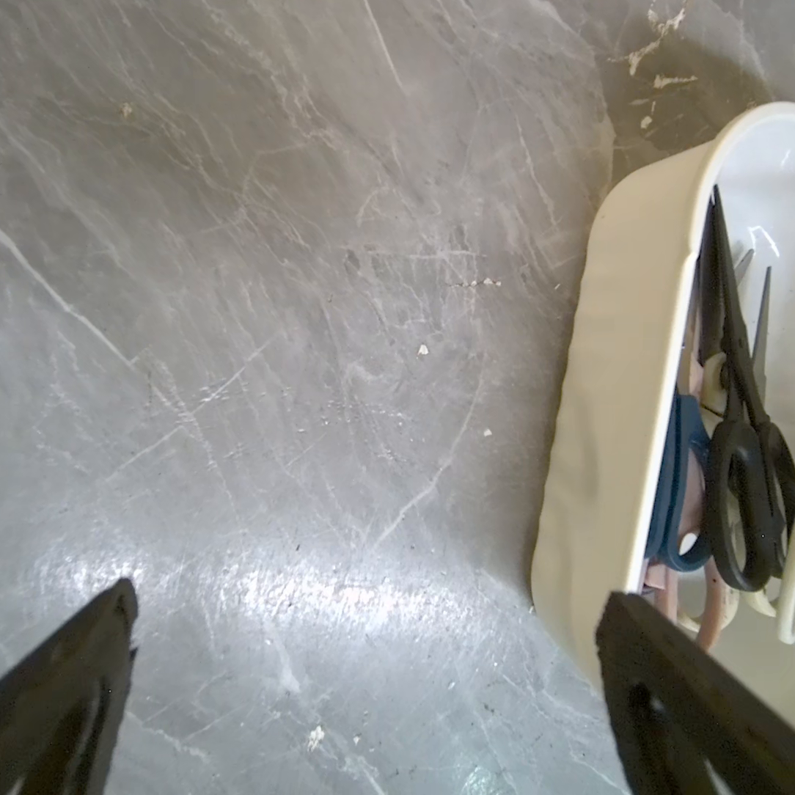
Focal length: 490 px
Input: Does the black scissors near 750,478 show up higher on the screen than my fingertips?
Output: yes
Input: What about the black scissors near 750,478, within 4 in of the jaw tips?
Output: no
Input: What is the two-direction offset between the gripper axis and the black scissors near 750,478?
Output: 7.2 in to the right, 2.8 in down
